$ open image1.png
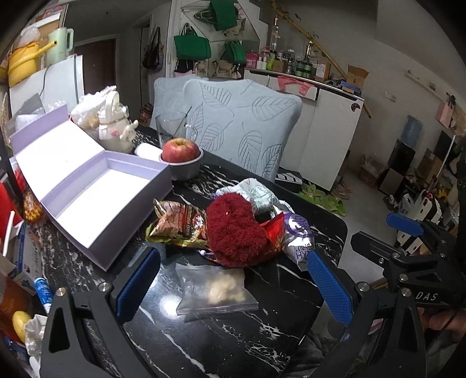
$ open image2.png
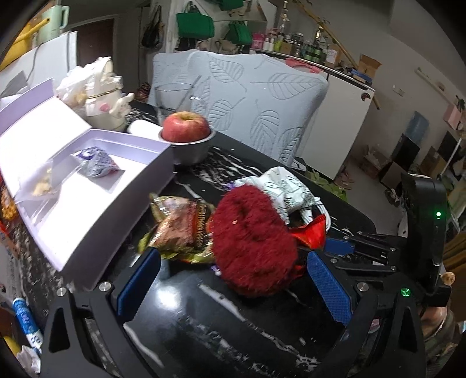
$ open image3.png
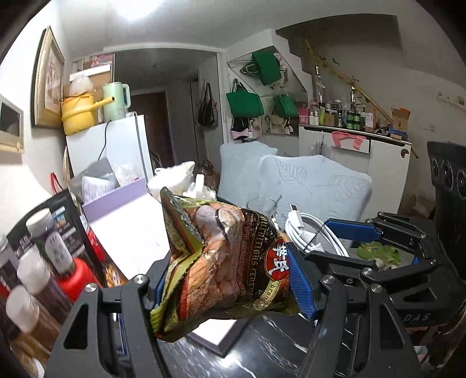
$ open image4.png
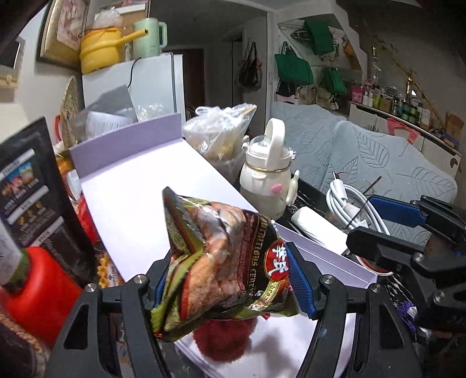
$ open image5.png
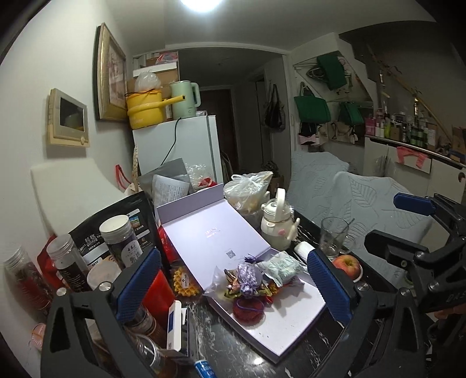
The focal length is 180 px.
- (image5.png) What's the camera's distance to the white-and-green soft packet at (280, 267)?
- ~36.2 cm
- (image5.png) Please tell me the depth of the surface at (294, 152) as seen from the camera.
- ~109.1 cm
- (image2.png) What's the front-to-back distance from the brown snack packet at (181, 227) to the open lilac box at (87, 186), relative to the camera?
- ~6.2 cm
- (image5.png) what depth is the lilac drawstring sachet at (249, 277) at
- ~33.6 cm
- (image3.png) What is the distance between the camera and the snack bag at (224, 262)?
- ~7.9 cm
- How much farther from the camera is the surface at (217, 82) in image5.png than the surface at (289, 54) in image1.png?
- 188.0 cm
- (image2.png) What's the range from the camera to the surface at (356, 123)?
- ~110.9 cm
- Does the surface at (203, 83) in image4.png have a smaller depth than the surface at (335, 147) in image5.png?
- No
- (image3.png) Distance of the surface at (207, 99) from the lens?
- ~214.5 cm
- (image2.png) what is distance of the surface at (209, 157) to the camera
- ~32.7 cm
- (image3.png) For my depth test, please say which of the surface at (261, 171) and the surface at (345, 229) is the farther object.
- The surface at (261, 171)
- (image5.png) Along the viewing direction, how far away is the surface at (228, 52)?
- ~158.7 cm
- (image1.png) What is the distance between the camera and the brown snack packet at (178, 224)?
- ~25.0 cm
